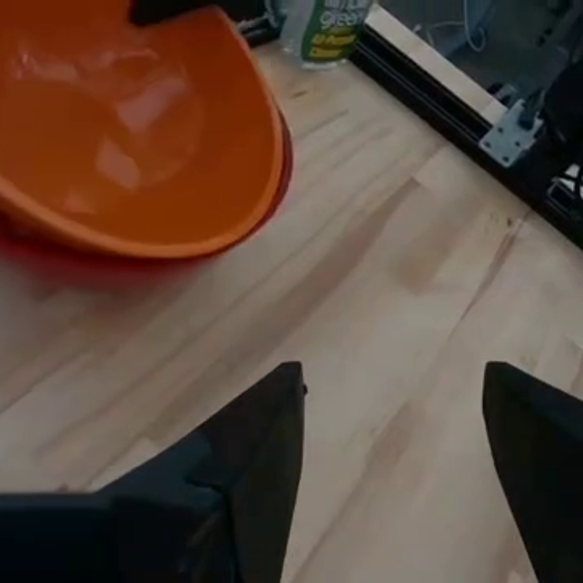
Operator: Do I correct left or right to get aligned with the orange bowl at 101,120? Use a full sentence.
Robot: Relative to the end effector, the orange bowl at 101,120 falls on the left.
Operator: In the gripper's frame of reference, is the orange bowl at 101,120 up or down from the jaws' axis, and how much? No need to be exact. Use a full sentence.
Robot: For the arm to point straight at the orange bowl at 101,120, its up/down shift in the end effector's frame is 2 in up.
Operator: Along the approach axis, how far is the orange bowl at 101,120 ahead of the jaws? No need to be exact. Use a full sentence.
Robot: To be level with the orange bowl at 101,120, the gripper must still advance 13 in.
